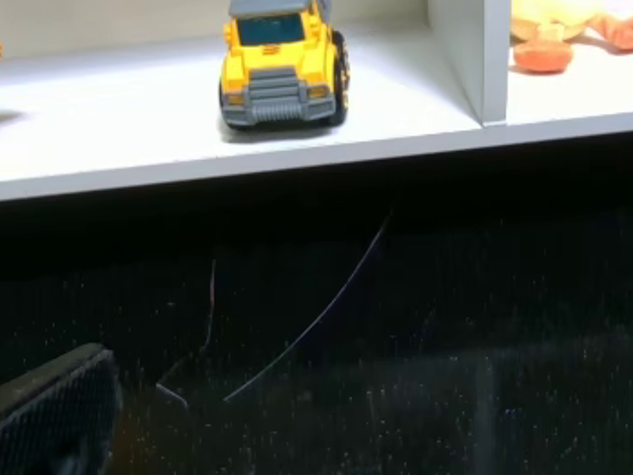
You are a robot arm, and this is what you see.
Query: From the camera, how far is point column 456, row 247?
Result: 0.369 meters
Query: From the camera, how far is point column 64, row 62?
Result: 0.452 meters
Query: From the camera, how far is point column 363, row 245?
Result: 0.381 meters
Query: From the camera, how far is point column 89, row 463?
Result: 0.096 meters
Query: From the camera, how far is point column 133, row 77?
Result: 0.408 meters
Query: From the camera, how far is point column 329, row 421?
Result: 0.275 meters
